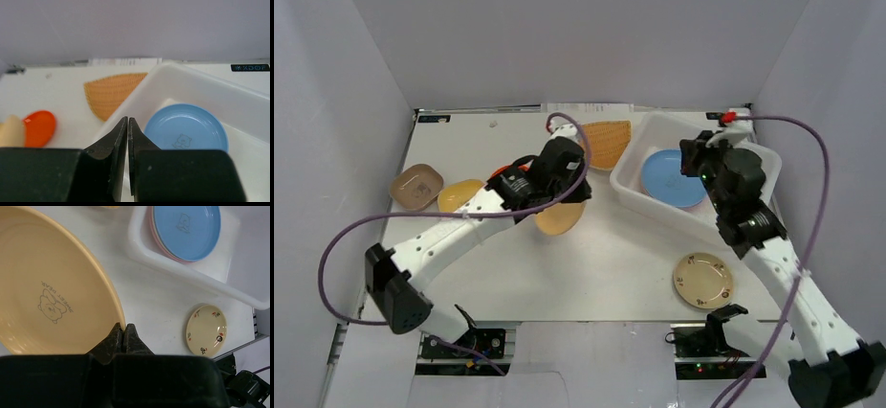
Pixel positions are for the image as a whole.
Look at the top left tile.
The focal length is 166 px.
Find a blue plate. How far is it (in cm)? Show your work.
Pixel: (186, 130)
Edges: (146, 125), (224, 129)
Size in the image = sqrt((224 - 146)**2 + (129 - 125)**2) = 78 px
Real size ~ 18.6 cm
Depth = focal length * real size / size in the image = 166 * 18.6 / 78 = 39.6 cm
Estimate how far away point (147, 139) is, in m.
0.094
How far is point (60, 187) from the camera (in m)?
0.029
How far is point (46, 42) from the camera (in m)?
0.685
